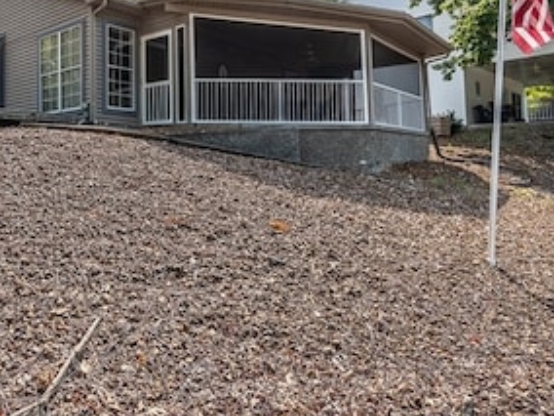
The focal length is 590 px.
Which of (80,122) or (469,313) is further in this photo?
(80,122)

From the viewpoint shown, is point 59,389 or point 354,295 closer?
point 59,389

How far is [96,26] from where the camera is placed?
10047mm

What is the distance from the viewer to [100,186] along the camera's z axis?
18.1ft

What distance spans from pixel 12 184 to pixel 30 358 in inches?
105

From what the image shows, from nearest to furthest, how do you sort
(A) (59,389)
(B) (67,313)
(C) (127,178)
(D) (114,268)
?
(A) (59,389), (B) (67,313), (D) (114,268), (C) (127,178)

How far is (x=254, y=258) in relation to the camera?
4.66 m

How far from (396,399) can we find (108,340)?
1536 millimetres

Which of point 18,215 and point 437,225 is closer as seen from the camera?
point 18,215

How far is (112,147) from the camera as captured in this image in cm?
707

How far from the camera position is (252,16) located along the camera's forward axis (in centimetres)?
1030

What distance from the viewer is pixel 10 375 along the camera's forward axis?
2.82 meters

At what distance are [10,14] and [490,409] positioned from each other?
11.9 meters

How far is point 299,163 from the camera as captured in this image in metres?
9.51

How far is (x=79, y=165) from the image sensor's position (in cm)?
603

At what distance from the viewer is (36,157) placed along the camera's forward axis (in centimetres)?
607

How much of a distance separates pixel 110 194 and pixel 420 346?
2966mm

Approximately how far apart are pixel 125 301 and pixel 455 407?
6.18ft

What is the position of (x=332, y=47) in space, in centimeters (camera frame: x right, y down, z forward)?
(126, -388, 1427)

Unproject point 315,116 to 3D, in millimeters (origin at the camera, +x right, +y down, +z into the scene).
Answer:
(623, -1695, 10841)

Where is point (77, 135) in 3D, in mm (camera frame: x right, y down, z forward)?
(-2691, -963, 7501)

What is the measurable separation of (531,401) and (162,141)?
6.14 metres

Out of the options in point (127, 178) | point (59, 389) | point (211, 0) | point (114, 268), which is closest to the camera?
point (59, 389)
